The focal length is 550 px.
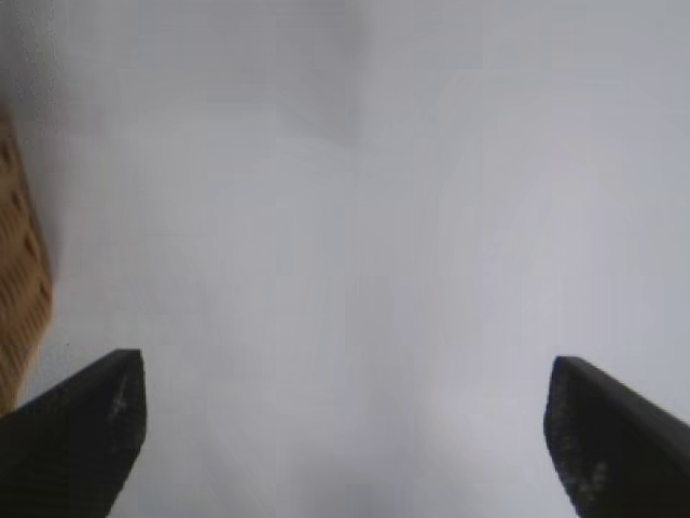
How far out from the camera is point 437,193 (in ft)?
0.772

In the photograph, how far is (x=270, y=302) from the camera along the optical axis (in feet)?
0.868

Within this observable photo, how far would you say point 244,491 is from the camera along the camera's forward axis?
32.1cm

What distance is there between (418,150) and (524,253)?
0.236 ft

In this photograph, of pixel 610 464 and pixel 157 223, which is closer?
pixel 610 464

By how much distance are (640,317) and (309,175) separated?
0.593ft

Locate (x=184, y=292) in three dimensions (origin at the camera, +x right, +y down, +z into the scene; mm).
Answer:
(-82, 17, 260)

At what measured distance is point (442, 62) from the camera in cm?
20.8

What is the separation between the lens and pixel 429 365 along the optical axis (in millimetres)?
281

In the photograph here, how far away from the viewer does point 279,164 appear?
0.230 metres

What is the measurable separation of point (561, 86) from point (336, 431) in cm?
20.8

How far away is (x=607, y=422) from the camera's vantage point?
0.317 feet

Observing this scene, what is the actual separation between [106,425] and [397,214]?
164 millimetres

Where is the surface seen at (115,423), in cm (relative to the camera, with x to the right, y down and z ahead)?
(-4.5, 3.1, 10.3)

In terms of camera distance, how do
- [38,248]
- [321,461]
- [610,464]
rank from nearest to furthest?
[610,464] < [38,248] < [321,461]

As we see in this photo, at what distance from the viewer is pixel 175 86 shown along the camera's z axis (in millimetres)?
211

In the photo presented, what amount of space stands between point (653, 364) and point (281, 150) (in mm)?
221

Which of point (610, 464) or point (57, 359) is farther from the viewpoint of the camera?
point (57, 359)

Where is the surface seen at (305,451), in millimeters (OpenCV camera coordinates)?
(-28, 110, 309)

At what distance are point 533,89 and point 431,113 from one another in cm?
4.2

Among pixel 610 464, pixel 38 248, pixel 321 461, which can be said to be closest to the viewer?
pixel 610 464

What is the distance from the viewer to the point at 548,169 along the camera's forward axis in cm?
23.3
